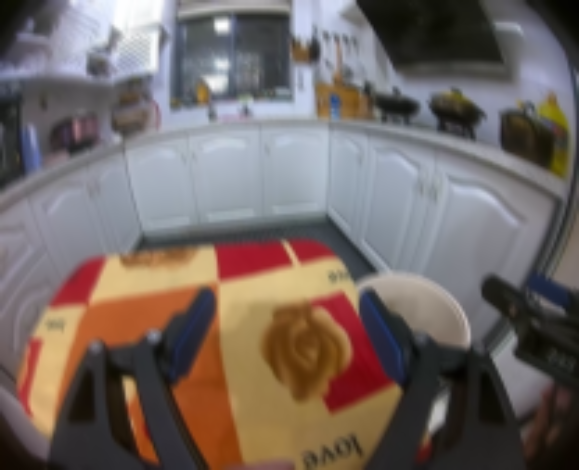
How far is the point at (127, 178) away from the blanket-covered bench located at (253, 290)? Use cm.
136.9
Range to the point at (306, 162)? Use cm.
141.7
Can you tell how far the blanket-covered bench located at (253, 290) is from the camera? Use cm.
31.7
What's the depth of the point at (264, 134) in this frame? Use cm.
126.7
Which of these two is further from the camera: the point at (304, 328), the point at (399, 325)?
point at (304, 328)
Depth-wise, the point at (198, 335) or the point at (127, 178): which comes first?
point at (198, 335)
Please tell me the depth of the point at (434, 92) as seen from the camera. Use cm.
94.1
